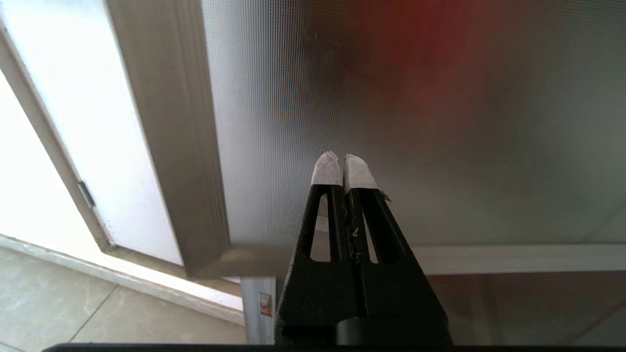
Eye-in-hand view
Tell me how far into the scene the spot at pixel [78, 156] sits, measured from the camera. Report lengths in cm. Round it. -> About 86 cm.
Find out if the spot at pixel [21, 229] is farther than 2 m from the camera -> No.
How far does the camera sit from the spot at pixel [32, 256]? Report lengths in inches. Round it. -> About 49 in.
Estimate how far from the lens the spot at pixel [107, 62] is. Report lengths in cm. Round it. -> About 65 cm.
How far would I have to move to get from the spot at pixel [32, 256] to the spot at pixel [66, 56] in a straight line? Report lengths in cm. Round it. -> About 101 cm.
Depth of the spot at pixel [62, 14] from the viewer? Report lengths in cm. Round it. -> About 61 cm.
